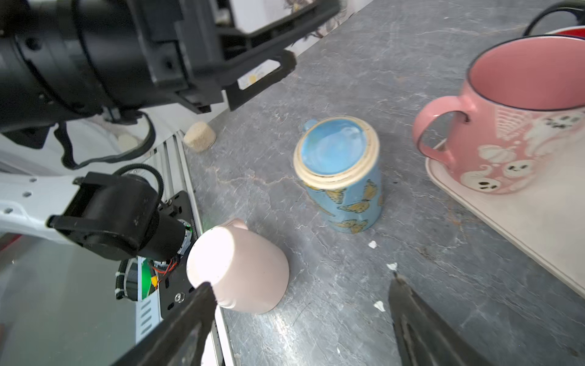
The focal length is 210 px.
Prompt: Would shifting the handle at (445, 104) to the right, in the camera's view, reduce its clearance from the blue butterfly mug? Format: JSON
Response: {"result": "no"}

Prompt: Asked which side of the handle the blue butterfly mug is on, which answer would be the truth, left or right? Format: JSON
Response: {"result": "left"}

